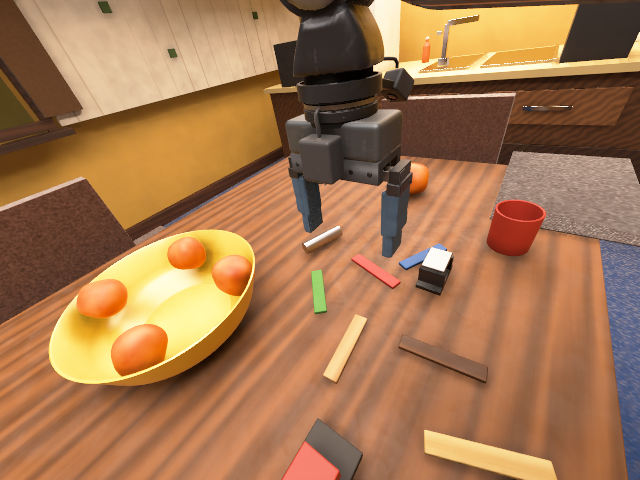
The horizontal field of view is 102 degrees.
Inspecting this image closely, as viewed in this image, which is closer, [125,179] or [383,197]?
[383,197]

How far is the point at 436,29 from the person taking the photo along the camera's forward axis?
2.492m

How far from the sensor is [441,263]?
50.8 cm

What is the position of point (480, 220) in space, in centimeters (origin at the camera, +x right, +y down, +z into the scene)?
(42.2, -5.1, 68.0)

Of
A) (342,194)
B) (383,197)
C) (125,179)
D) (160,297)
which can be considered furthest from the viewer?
(125,179)

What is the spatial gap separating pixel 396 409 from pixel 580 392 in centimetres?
25.2

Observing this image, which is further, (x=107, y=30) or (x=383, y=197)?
(x=107, y=30)

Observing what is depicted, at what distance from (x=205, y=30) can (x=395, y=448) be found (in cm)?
317.6

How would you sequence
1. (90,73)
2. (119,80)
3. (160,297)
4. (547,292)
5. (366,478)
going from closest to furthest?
1. (366,478)
2. (547,292)
3. (160,297)
4. (90,73)
5. (119,80)

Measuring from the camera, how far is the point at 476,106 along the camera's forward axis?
35.53 inches

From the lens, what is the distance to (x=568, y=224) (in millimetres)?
610

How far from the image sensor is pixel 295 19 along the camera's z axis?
3115mm

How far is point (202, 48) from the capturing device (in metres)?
2.368

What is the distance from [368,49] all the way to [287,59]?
8.185 feet

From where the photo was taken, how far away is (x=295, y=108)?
8.141ft

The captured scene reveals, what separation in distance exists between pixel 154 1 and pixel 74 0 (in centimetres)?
53.9

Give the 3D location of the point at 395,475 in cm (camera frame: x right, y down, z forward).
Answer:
(9.3, 29.1, 31.9)

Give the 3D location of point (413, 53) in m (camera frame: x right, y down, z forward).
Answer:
(0.980, -1.954, 2.706)

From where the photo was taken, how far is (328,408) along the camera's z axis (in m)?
0.387

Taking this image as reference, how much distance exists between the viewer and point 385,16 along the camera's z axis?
6.651ft

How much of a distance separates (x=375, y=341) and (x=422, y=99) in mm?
936

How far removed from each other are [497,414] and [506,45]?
3090 mm

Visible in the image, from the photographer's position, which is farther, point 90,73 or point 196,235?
point 90,73
